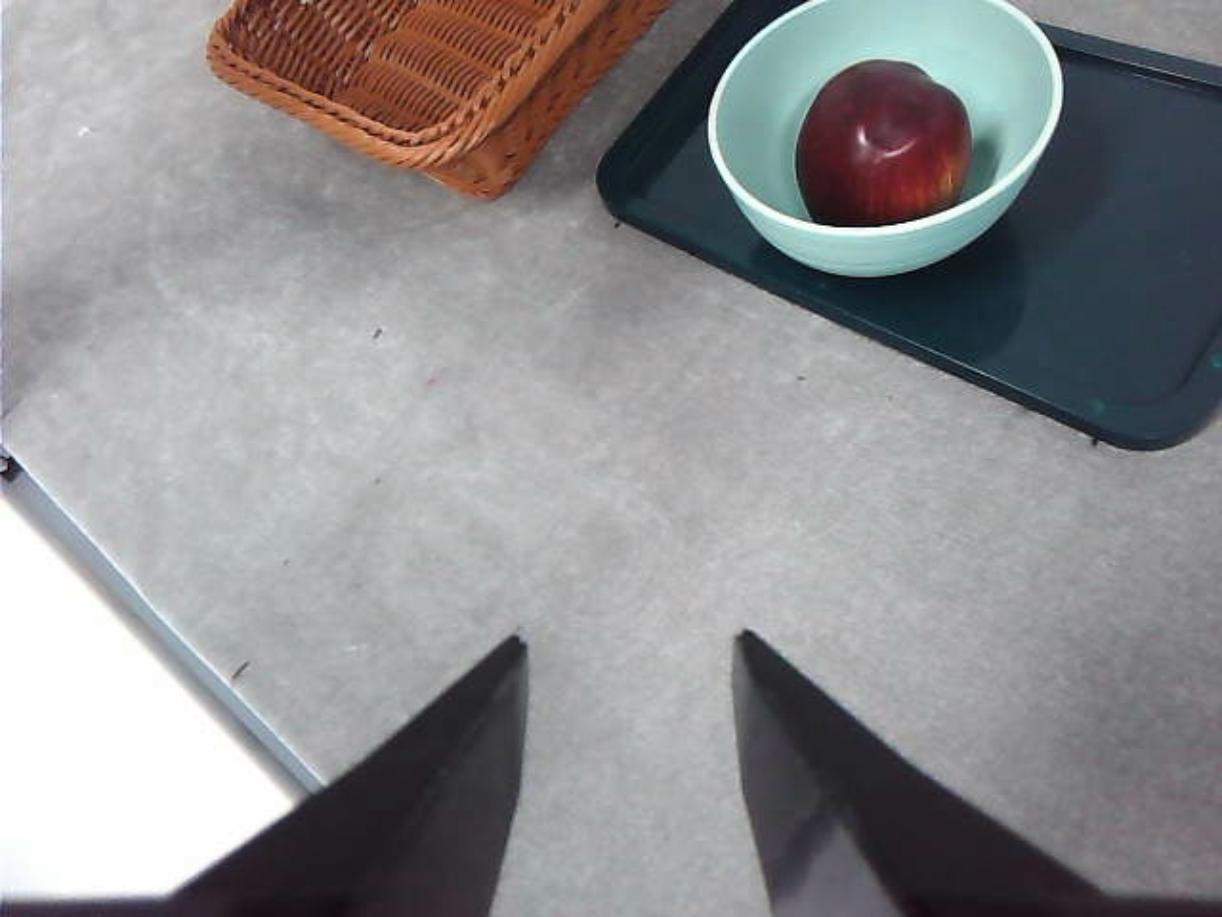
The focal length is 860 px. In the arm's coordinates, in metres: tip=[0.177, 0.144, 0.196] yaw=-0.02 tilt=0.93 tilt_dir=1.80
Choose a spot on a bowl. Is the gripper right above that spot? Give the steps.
Bowl: pixel (751, 134)
Going straight down, the gripper lands at: (795, 819)
Offset right in the image ~ 0.011 m (as if seen from straight overhead; perspective puts the point's pixel left of the landing spot)
Offset up in the image ~ 0.243 m
Image right, in the arm's axes = (cos(yaw), sin(yaw)) = (cos(-0.02), sin(-0.02)) = (1.000, -0.020)
Image up, in the arm's axes = (-sin(yaw), cos(yaw)) = (0.020, 1.000)
Move = offset right * image right + offset up * image up = 0.011 * (1.000, -0.020) + 0.243 * (0.020, 1.000) = (0.016, 0.243) m
Goal = tip + move = (0.177, 0.144) + (0.016, 0.243) = (0.193, 0.387) m
Distance to move = sqrt(0.016**2 + 0.243**2) = 0.244 m
Lined up (within 0.02 m)? 0.244 >= 0.02, so no
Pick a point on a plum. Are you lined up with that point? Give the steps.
Plum: pixel (883, 142)
Going straight down, the gripper lands at: (795, 819)
Offset right in the image ~ 0.057 m
Offset up in the image ~ 0.209 m
Image right, in the arm's axes = (cos(yaw), sin(yaw)) = (cos(-0.02), sin(-0.02)) = (1.000, -0.020)
Image up, in the arm's axes = (-sin(yaw), cos(yaw)) = (0.020, 1.000)
Move = offset right * image right + offset up * image up = 0.057 * (1.000, -0.020) + 0.209 * (0.020, 1.000) = (0.061, 0.208) m
Goal = tip + move = (0.177, 0.144) + (0.061, 0.208) = (0.238, 0.352) m
Distance to move = sqrt(0.061**2 + 0.208**2) = 0.217 m
Lined up (within 0.02 m)? 0.217 >= 0.02, so no
